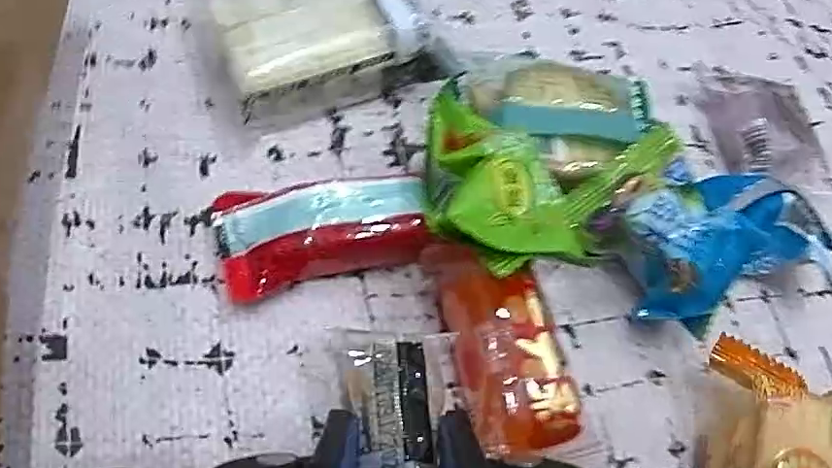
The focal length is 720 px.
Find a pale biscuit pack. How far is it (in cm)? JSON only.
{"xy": [303, 42], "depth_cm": 21.0}
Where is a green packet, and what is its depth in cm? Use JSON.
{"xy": [497, 192], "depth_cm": 17.0}
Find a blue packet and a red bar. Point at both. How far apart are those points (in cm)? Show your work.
Blue packet: at (720, 246), depth ≈ 19.2 cm
Red bar: at (317, 246), depth ≈ 18.5 cm
Gap across the image ≈ 11.3 cm
Depth gap = 19.2 - 18.5 = 0.7 cm
Straight-line distance = sqrt(gap across the image^2 + depth gap^2) = sqrt(11.3^2 + 0.7^2) = 11.3 cm
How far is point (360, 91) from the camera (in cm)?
22.6
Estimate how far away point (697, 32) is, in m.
0.291
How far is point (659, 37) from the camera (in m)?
0.285
